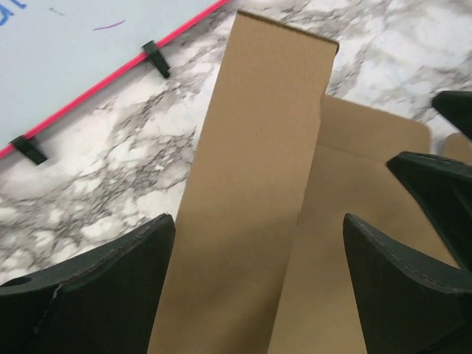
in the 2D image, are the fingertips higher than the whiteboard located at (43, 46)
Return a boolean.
False.
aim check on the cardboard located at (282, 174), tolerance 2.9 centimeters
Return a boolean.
True
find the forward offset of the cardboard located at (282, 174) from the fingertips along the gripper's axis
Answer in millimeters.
Approx. 27 millimeters.
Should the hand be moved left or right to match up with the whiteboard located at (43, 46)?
Left.
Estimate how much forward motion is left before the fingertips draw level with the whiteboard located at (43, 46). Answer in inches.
Approx. 7.4 inches.
